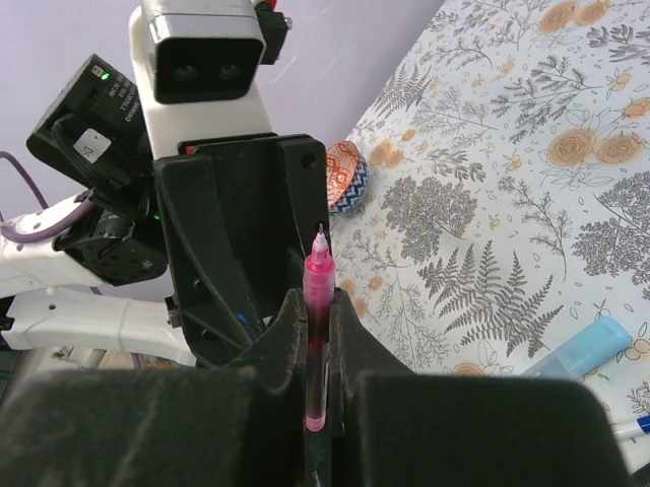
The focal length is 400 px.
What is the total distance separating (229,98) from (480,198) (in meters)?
0.316

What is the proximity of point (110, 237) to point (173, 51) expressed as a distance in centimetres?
17.0

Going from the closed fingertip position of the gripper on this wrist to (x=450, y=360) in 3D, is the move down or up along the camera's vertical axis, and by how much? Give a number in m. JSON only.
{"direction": "down", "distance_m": 0.086}

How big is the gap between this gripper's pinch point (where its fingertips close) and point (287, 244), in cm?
5.2

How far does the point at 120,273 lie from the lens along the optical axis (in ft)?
0.973

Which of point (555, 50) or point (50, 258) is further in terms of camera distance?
point (555, 50)

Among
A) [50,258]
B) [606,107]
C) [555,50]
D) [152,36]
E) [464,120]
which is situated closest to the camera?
[152,36]

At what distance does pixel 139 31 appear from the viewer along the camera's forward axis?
158mm

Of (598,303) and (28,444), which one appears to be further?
(598,303)

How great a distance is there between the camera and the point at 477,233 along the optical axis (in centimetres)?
40.5

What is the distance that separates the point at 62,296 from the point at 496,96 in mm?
536

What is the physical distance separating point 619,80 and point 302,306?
0.393 meters

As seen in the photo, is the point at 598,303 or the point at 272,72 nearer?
the point at 598,303

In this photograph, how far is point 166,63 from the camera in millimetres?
149

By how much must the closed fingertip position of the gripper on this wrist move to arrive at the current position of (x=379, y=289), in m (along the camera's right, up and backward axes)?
(0.067, -0.031, -0.334)

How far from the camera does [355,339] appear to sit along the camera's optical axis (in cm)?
9.6

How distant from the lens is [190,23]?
5.58 inches

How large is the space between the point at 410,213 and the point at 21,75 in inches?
21.95

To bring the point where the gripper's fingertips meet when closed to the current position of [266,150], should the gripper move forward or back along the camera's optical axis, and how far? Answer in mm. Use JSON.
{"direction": "forward", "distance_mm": 35}

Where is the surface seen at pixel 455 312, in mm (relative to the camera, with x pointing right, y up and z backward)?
(127, -63, -388)

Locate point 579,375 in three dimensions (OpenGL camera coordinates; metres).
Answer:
(0.179, -0.090, -0.279)

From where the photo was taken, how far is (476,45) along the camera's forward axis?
0.524 meters

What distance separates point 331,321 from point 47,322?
0.420 m

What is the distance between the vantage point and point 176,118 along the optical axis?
0.577 ft

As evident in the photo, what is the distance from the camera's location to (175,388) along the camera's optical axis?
0.111 ft

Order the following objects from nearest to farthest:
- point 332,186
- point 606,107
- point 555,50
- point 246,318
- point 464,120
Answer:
1. point 246,318
2. point 606,107
3. point 555,50
4. point 464,120
5. point 332,186

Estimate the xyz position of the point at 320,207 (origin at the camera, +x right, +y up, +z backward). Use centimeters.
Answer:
(-0.2, 1.9, -19.0)
